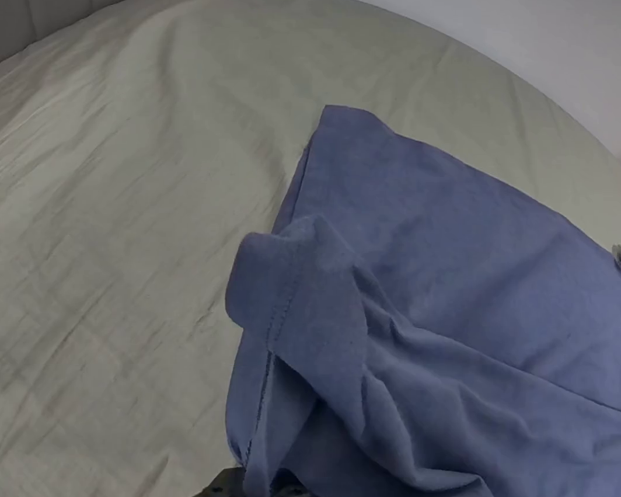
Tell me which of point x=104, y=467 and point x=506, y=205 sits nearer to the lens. point x=104, y=467
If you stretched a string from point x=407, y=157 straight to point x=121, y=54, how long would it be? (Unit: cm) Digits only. 33.7
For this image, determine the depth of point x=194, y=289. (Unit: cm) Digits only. 16.7
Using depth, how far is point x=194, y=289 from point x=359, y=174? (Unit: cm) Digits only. 14.6
